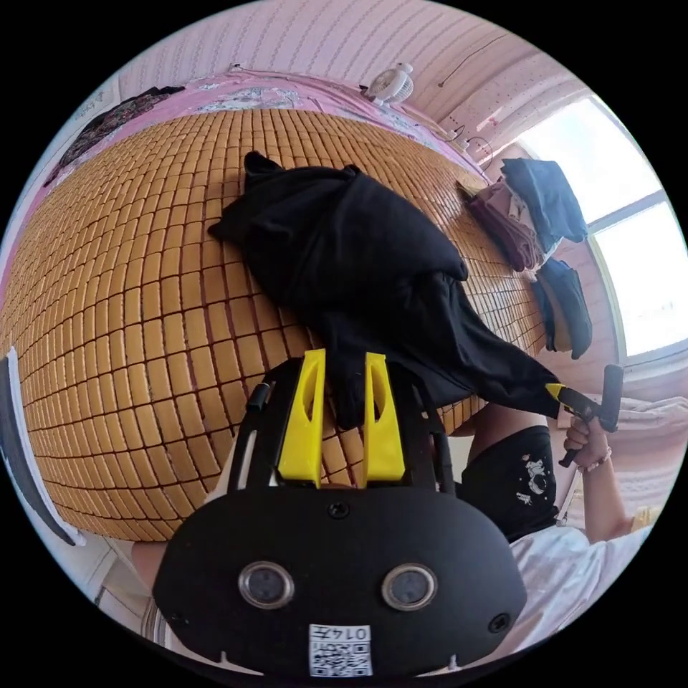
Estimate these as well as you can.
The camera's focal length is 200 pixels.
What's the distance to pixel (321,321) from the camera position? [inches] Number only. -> 7.4
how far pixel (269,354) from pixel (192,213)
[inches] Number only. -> 8.0
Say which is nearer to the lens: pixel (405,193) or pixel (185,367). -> pixel (185,367)
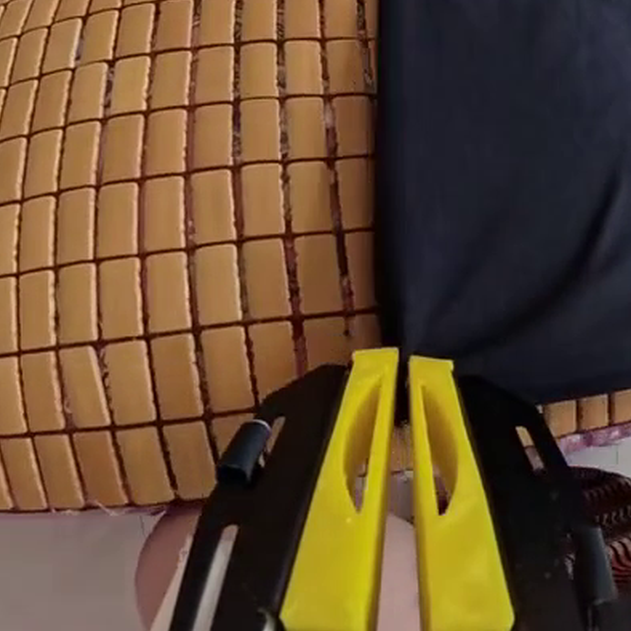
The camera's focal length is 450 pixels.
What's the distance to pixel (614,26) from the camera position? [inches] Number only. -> 9.1
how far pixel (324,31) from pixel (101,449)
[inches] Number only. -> 9.6
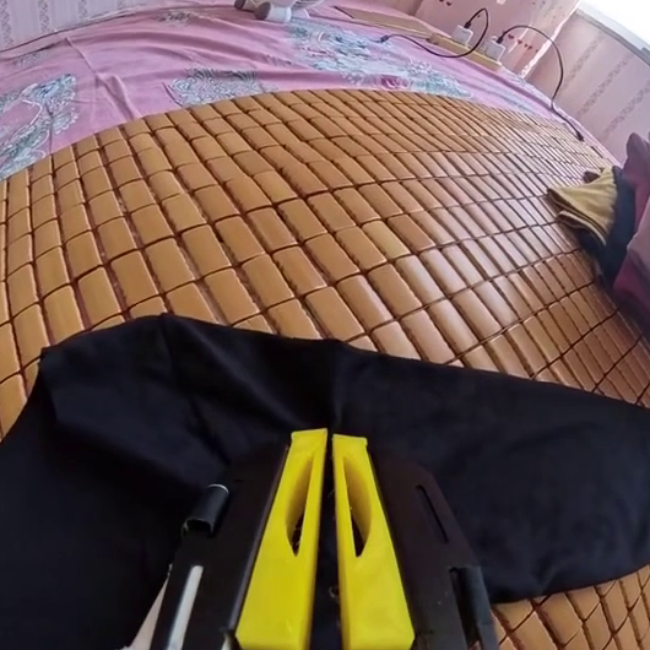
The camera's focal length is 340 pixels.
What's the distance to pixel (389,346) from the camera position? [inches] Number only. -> 7.9
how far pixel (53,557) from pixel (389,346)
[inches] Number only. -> 8.3
